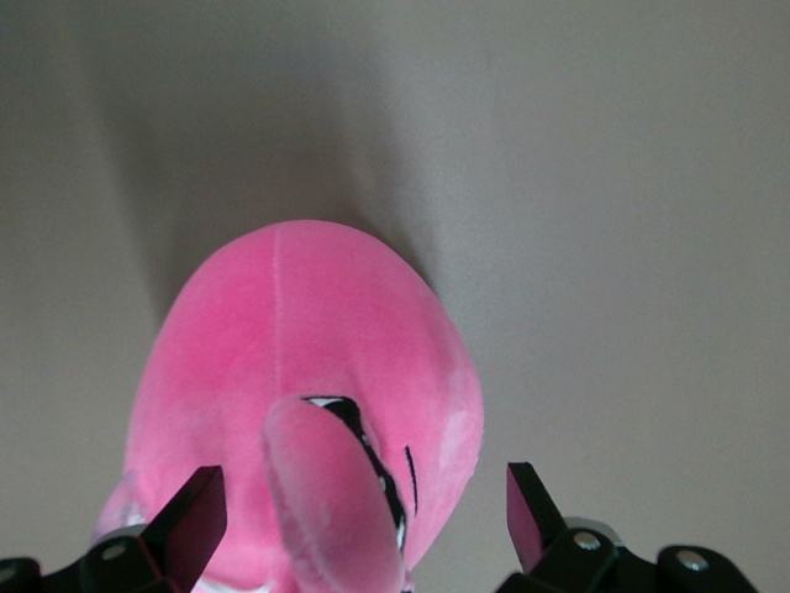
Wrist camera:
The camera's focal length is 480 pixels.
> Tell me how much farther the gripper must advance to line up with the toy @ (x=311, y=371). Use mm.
12 millimetres.
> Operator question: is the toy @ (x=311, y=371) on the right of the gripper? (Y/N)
N.
